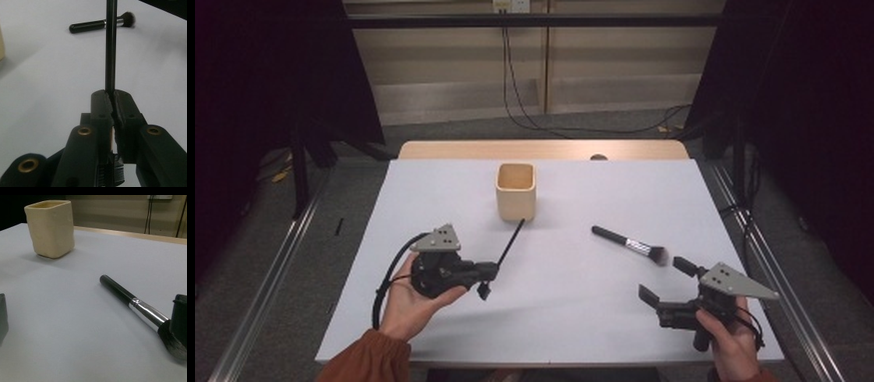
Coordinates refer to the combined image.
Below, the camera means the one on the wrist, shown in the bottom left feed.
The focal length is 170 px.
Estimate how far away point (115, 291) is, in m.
0.251
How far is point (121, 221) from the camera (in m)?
1.492
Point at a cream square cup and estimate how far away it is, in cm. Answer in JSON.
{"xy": [50, 228], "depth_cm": 33.8}
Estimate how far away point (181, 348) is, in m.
0.160
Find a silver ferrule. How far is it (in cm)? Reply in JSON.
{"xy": [149, 315], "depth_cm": 19.9}
